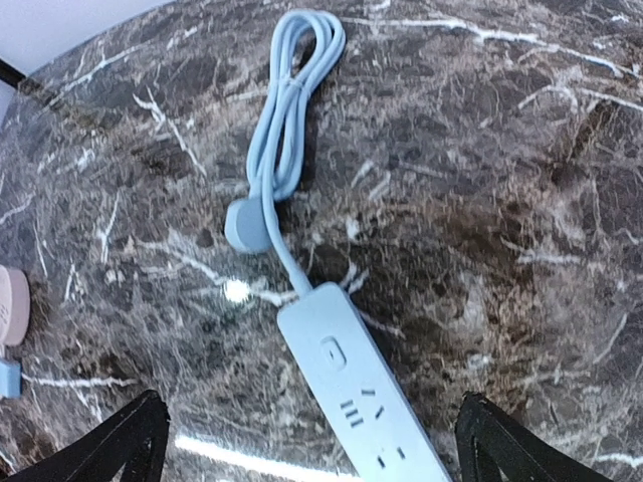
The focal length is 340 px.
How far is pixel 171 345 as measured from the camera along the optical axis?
249mm

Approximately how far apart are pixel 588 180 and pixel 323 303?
0.679 ft

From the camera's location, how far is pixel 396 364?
0.203 m

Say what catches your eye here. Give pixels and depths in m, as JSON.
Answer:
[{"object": "plug", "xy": [243, 224], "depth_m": 0.217}, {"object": "blue power strip", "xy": [362, 403], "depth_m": 0.177}]

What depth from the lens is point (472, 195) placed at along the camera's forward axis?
0.696 feet

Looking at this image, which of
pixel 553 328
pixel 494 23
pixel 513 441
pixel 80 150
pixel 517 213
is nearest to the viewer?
pixel 513 441

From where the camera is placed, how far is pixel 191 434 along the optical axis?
22.8cm

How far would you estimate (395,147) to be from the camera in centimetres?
23.4

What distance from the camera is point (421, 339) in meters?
0.202

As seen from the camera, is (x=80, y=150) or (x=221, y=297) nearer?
(x=221, y=297)

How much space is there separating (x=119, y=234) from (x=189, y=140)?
0.111 meters

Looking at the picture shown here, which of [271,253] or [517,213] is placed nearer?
[517,213]

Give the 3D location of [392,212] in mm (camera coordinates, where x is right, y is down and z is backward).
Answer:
(53, -20, -225)

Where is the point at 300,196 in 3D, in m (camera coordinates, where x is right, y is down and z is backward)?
(-0.008, -0.033, -0.246)

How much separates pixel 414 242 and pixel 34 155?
0.522 meters

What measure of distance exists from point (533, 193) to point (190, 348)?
27.3 centimetres

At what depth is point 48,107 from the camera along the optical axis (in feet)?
1.329

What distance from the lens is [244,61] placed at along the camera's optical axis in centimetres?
29.4
